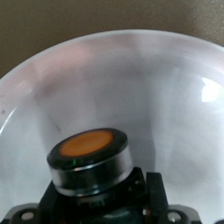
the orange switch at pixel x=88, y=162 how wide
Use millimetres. approximately 33 mm
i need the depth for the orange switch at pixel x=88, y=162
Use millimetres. approximately 127 mm
